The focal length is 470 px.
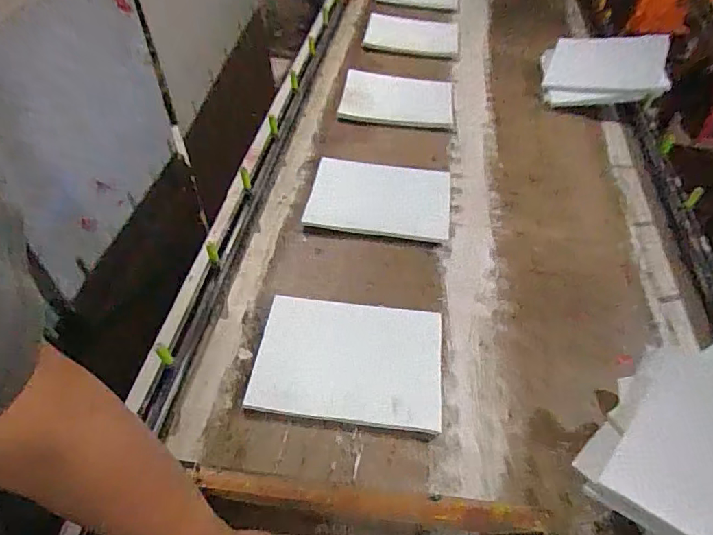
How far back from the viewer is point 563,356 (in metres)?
0.690

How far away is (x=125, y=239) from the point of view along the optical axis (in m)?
1.083

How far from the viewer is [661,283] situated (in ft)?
2.578

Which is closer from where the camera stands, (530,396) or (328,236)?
(530,396)

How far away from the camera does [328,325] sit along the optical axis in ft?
2.395

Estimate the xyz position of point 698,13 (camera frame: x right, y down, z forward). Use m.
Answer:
(1.237, -0.915, 1.681)

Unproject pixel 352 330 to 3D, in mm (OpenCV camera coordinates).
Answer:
(-5, 99, 721)

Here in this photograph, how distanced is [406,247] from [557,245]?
28.0 cm

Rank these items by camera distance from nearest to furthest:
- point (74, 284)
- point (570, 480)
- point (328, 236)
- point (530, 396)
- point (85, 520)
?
point (85, 520), point (570, 480), point (530, 396), point (328, 236), point (74, 284)

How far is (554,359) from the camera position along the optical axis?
27.12 inches

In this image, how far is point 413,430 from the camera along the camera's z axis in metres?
0.617

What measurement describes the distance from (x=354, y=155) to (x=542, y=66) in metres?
0.583

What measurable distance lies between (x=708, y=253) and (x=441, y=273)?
1.565 feet

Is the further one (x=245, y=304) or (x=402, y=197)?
(x=402, y=197)

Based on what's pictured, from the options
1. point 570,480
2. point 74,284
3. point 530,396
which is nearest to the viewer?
point 570,480

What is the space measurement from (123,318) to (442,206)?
78.2 cm

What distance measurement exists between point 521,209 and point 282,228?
46.0 centimetres

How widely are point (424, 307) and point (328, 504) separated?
32.6cm

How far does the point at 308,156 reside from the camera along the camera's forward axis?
0.997m

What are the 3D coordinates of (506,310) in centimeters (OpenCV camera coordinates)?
(24.9, 7.1, 75.4)

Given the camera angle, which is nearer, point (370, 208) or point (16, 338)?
point (16, 338)

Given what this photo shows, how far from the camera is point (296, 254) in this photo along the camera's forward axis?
0.824 meters

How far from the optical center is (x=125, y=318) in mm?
1134
